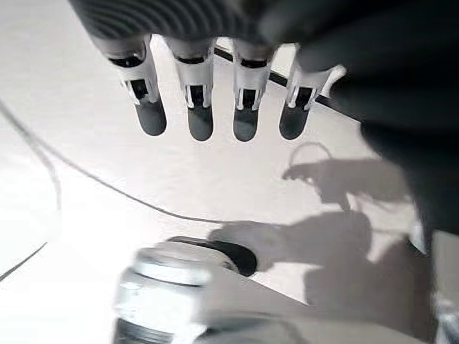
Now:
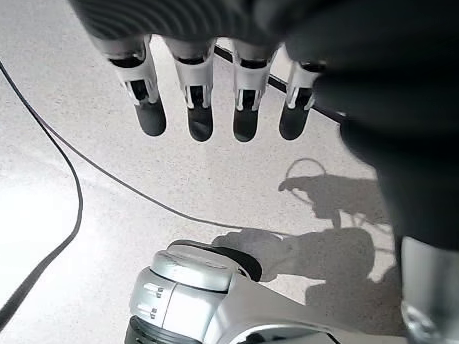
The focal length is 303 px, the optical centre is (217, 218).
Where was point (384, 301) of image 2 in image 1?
[385, 283]
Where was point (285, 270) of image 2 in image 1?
[282, 258]
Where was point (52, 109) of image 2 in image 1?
[32, 116]
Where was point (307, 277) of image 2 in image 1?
[305, 263]
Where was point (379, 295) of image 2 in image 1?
[379, 277]
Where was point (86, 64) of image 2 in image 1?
[62, 67]
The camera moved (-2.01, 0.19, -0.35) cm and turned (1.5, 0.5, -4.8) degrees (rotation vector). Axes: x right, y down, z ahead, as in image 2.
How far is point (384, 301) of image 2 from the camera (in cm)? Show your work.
Match in image 1: (385, 283)
Lens distortion: small
Without the rotation = (385, 283) rotated by (-1.5, -0.5, 4.8) degrees = (376, 305)
Disparity in x = 376 - 384 = -8 px, too small to triangulate
Estimated depth ≈ 66.6 cm
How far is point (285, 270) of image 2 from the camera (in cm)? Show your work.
Match in image 1: (282, 258)
Lens distortion: small
Without the rotation = (282, 258) rotated by (-1.5, -0.5, 4.8) degrees = (276, 271)
Disparity in x = 276 - 285 = -9 px, too small to triangulate
Estimated depth ≈ 63.8 cm
